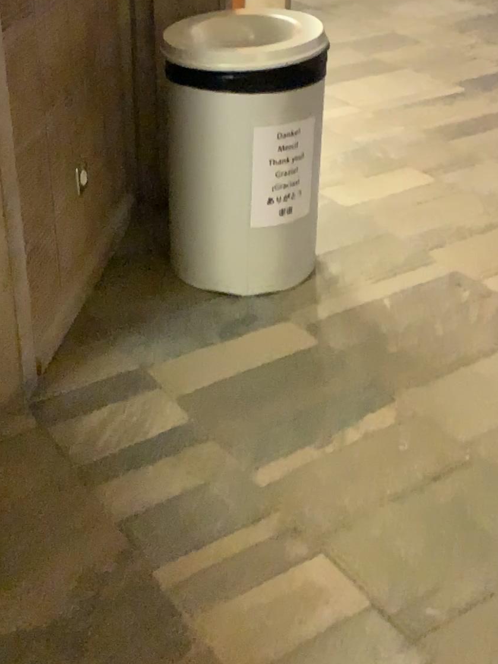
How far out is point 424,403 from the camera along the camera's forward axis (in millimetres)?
2302

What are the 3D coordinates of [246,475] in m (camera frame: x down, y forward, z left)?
(0.30, 2.07, 0.01)

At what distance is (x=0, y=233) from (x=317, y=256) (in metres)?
1.19

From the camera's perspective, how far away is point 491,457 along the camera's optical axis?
7.01ft

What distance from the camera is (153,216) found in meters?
3.17

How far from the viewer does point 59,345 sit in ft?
8.17

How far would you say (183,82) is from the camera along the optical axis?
2.43 metres

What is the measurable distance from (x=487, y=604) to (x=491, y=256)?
1.42 m

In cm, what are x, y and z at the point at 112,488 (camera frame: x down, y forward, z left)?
(32, 203, 28)

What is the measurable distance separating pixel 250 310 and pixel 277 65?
68cm

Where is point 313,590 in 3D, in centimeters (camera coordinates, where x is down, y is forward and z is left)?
(47, 180, -12)

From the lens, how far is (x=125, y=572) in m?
1.83

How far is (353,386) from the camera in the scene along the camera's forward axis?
2362 millimetres

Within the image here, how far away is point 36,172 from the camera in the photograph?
228 centimetres

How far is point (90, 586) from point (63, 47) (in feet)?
4.34

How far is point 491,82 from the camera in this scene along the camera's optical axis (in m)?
4.51
